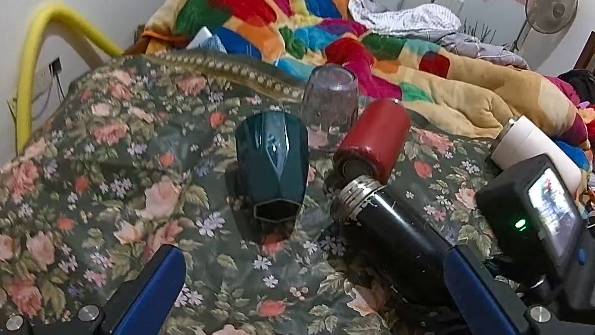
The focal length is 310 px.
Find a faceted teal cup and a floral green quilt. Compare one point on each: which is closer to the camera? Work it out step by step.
Faceted teal cup: pixel (272, 163), depth ≈ 26.5 cm
Floral green quilt: pixel (123, 148), depth ≈ 34.8 cm
Depths: 26.5 < 34.8
Closer: faceted teal cup
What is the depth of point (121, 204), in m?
0.32
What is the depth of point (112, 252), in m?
0.28
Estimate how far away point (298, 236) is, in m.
0.28
